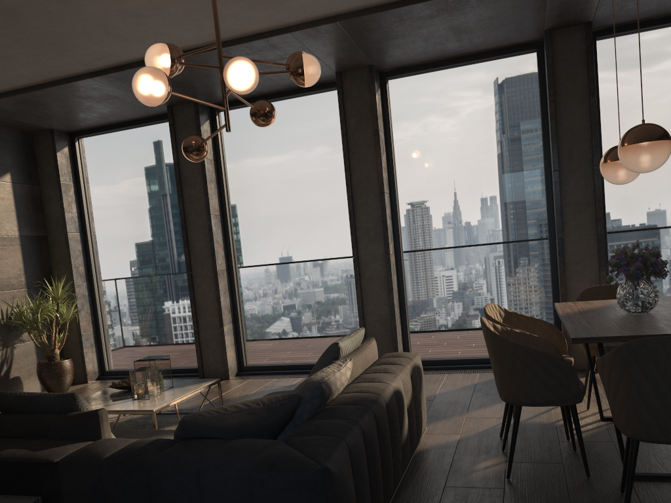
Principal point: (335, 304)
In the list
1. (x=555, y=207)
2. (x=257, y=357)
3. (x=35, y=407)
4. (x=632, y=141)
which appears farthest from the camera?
(x=257, y=357)

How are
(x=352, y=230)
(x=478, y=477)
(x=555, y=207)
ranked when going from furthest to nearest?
(x=352, y=230)
(x=555, y=207)
(x=478, y=477)

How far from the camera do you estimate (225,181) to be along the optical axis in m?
6.43

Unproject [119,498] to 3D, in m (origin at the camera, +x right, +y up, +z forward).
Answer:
(-0.80, -0.72, 2.15)

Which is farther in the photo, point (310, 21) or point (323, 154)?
point (323, 154)

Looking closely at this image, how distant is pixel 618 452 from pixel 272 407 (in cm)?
209

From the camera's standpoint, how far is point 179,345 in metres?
6.85

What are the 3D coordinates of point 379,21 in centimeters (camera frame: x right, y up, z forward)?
(34, 218, 446)

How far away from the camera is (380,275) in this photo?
226 inches

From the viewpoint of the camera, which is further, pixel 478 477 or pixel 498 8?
pixel 498 8

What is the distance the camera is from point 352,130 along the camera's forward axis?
223 inches

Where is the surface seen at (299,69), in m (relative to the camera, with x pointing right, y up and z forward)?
(-0.21, 1.39, 3.41)

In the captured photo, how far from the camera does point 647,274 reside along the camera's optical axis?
3118mm

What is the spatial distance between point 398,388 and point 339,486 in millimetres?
1108

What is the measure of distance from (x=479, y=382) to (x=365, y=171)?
229cm

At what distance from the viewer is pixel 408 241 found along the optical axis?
232 inches

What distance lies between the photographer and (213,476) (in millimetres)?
2029

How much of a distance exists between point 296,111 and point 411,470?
4.18 metres

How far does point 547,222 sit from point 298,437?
13.5 feet

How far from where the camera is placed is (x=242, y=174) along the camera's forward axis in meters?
6.36

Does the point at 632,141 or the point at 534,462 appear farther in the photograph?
the point at 534,462

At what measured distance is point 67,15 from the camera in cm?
396

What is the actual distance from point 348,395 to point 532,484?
1092 mm
